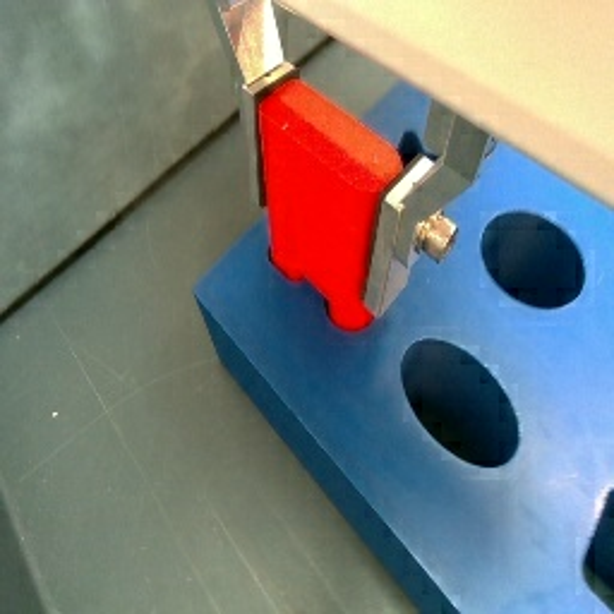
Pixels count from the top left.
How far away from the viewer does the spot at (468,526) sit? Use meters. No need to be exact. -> The camera is 0.12m from the spot at (468,526).
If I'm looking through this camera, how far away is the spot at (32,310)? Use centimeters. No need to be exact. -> Approximately 23cm.
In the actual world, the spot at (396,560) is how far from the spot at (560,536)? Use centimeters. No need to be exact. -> Roughly 5cm in a straight line.
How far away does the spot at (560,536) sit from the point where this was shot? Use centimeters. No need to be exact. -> Close to 12cm.
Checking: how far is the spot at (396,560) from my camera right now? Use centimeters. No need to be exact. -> It's 13cm away.
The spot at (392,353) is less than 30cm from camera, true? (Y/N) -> Y
